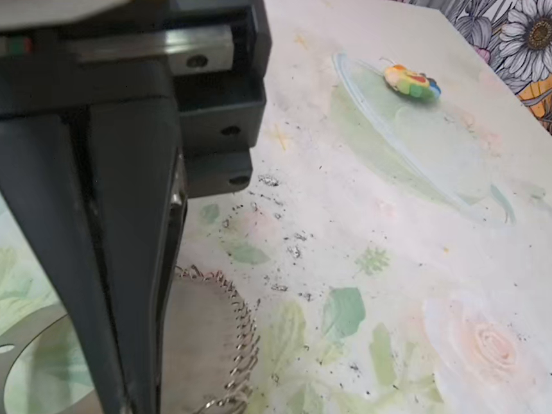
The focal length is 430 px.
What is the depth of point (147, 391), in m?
0.111
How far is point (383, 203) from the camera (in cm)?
39.5
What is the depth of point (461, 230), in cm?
40.9
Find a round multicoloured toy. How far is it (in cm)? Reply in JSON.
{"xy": [414, 85], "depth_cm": 50.4}
